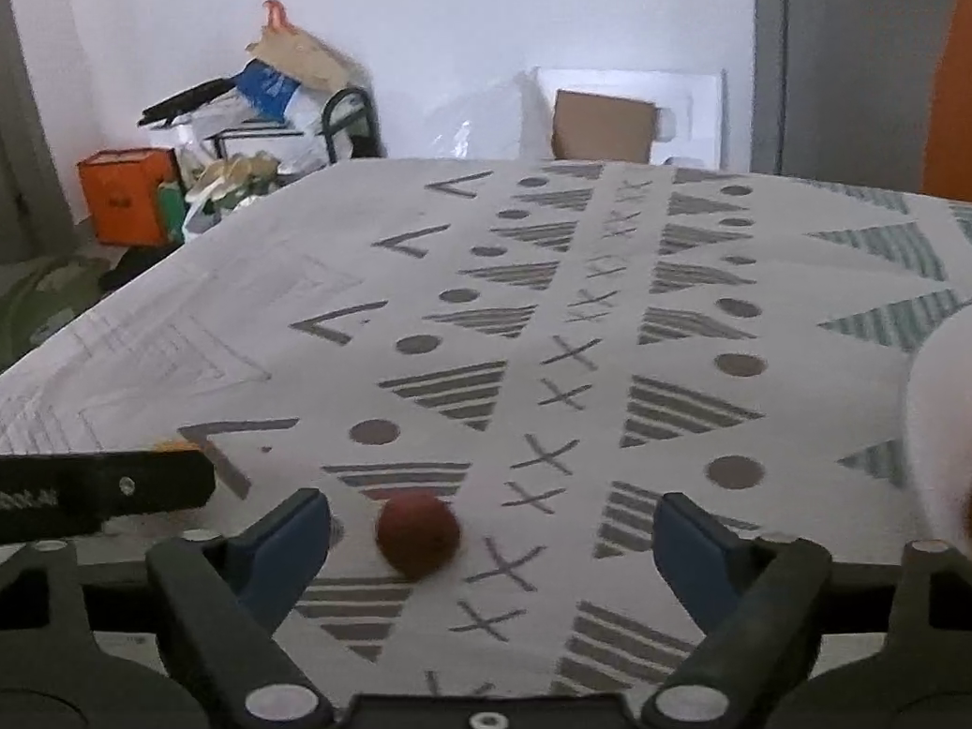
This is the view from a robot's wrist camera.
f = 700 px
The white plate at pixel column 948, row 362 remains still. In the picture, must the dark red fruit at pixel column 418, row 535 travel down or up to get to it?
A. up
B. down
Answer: A
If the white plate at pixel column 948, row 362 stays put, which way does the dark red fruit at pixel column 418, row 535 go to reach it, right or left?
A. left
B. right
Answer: B
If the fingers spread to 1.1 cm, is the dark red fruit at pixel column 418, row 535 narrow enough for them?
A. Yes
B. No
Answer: B
